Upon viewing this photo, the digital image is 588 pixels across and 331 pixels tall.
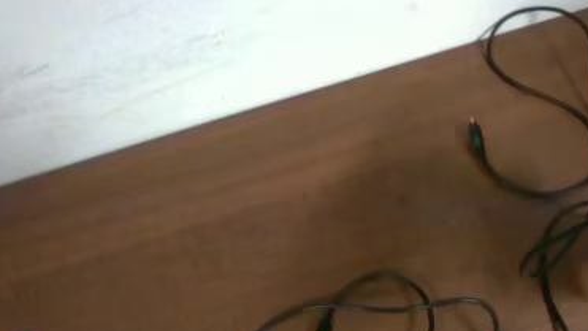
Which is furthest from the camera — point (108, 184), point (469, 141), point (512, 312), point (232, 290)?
point (108, 184)

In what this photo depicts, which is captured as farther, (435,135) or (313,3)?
(435,135)

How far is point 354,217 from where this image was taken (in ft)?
2.03

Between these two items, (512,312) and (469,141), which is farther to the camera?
(469,141)

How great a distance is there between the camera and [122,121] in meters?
0.68

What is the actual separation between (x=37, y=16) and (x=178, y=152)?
24.6cm

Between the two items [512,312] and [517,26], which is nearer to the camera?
[512,312]

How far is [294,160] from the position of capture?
0.67 meters

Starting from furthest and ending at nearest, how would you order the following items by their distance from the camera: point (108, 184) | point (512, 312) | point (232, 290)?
point (108, 184) → point (232, 290) → point (512, 312)

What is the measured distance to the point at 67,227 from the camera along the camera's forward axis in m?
0.67

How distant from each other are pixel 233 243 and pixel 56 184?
0.901ft

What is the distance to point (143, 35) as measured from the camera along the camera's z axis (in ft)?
1.90

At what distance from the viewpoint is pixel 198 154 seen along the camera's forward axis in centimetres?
70.0

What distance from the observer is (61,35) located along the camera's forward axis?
55.3 centimetres

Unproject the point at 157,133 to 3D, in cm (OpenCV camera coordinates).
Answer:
(-18.9, -4.3, 72.1)

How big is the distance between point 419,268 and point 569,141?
25.4cm

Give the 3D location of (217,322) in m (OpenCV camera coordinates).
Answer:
(-0.086, 0.177, 0.577)

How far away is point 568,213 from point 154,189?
1.672 feet

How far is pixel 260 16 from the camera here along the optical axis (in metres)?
0.60

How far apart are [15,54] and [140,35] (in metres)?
0.13

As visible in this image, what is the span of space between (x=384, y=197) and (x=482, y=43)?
0.28m

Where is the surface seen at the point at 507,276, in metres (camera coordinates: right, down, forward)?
(0.236, 0.122, 0.556)

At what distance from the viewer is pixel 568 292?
538mm
